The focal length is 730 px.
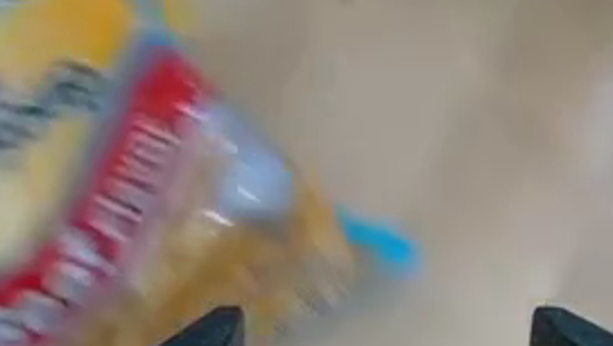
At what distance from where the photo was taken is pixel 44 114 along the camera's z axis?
137mm

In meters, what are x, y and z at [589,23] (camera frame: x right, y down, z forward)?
(0.094, -0.050, 0.245)

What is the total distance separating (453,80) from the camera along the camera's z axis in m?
0.22

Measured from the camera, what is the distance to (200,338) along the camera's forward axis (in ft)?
0.30

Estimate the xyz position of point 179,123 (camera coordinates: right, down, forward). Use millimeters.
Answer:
(-26, -10, 149)

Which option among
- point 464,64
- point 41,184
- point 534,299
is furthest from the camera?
point 464,64

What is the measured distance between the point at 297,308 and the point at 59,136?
0.07 m

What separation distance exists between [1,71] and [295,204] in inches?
2.52

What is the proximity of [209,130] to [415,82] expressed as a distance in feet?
0.28

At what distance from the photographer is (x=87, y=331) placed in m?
0.14

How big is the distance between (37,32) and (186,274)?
5.5 cm

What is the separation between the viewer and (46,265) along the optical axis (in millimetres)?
131

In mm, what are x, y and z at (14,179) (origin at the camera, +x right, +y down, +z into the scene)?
(-52, 1, 132)

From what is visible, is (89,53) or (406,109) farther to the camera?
(406,109)

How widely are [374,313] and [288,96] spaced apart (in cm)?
6.4

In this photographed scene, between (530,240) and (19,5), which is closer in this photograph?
(19,5)

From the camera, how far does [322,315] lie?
0.18m

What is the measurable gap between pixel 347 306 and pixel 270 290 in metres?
0.03

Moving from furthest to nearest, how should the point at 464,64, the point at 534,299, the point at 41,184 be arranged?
the point at 464,64
the point at 534,299
the point at 41,184

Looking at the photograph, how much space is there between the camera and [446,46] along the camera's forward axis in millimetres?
226

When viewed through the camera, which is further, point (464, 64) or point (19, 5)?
point (464, 64)

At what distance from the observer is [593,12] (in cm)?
24.8

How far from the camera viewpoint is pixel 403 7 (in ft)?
0.75
